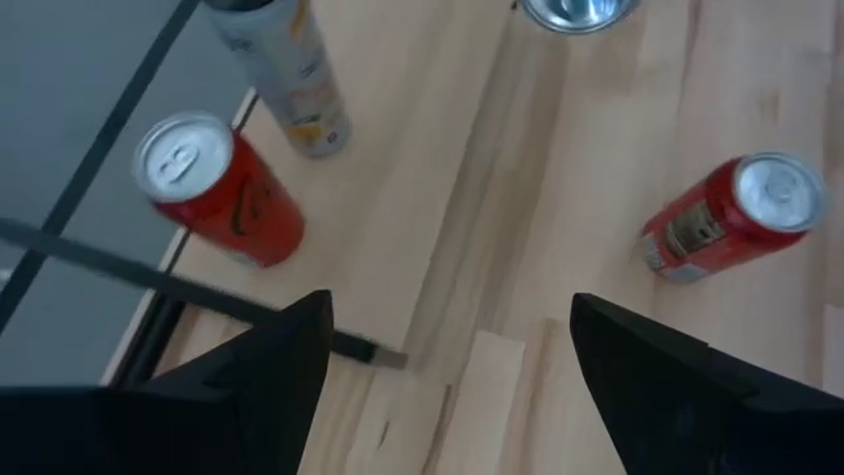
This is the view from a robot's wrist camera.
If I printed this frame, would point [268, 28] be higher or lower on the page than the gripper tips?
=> Higher.
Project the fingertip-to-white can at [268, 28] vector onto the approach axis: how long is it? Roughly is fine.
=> 160 mm.
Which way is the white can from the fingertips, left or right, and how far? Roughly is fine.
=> Left by 96 mm.
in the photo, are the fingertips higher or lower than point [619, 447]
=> Higher.
